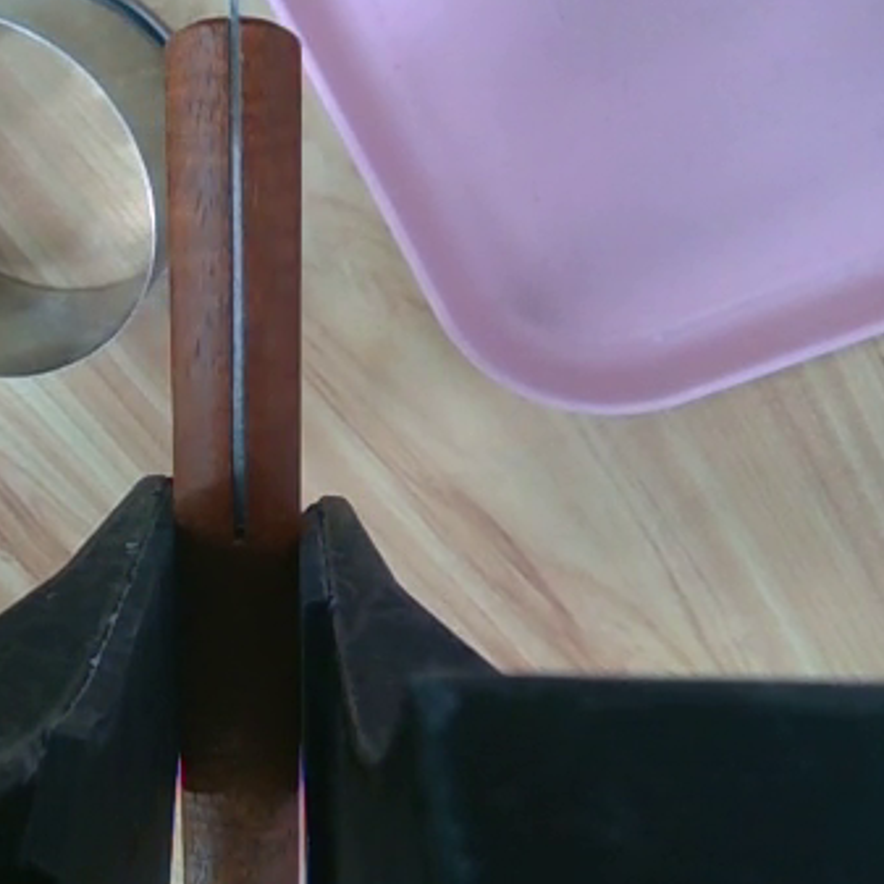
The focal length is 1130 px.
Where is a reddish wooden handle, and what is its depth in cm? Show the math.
Location: (234, 565)
Opposite edges: (177, 495), (297, 495)
Size in the image = 297 - 177 = 120 px
Actual size ≈ 1.3 cm
Distance = focal length × actual size / size in the image = 1130 × 1.3 / 120 = 12.2 cm
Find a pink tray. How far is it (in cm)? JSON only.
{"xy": [798, 40], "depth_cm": 18.6}
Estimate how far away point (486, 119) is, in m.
0.201
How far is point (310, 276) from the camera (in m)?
0.225
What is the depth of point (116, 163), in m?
0.220
